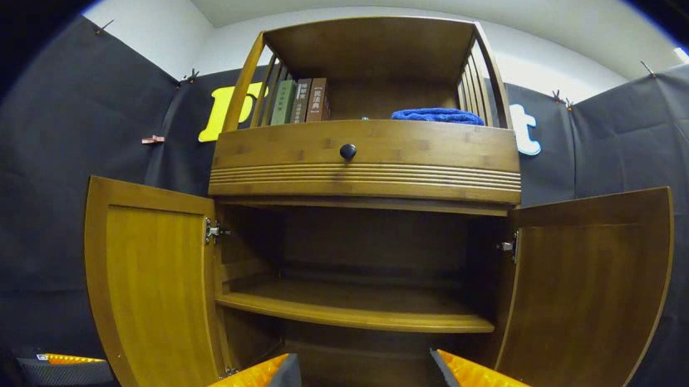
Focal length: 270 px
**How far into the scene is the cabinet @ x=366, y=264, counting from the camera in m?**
0.725

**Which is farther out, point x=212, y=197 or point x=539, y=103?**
point x=539, y=103

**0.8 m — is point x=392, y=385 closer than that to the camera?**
yep

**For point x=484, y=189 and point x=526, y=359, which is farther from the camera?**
point x=484, y=189

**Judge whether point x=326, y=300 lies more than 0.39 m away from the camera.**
yep

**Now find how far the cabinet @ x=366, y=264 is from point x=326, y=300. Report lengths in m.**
0.244

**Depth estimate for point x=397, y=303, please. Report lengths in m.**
0.488

